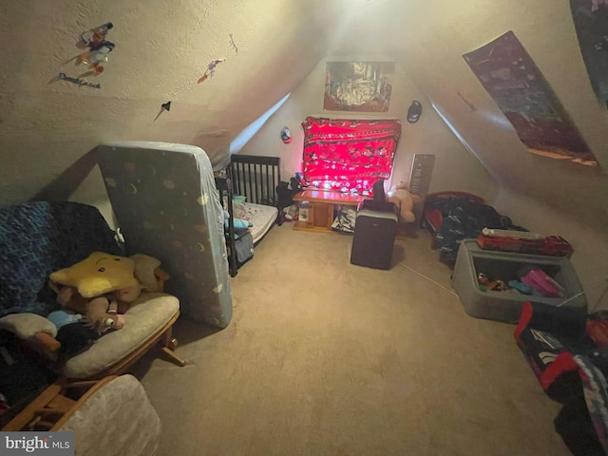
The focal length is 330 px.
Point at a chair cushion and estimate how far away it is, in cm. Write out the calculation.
Location: (124, 336)
Endpoints: (68, 377), (176, 297)
Size in pixels = sqrt((176 - 68)**2 + (377 - 297)**2) = 134 px
Real size ~ 53.8 cm
Distance from the camera = focal length * real size / size in pixels = 330 * 53.8 / 134 = 132.5 cm
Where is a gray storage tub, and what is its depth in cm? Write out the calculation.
Location: (505, 274)
Endpoints: (452, 276), (581, 288)
Size in pixels = sqrt((581 - 452)**2 + (288 - 276)**2) = 130 px
Real size ~ 76.7 cm
Distance from the camera = focal length * real size / size in pixels = 330 * 76.7 / 130 = 194.7 cm
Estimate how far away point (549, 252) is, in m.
2.001
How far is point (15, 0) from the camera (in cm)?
78.2
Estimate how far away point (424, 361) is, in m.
1.638
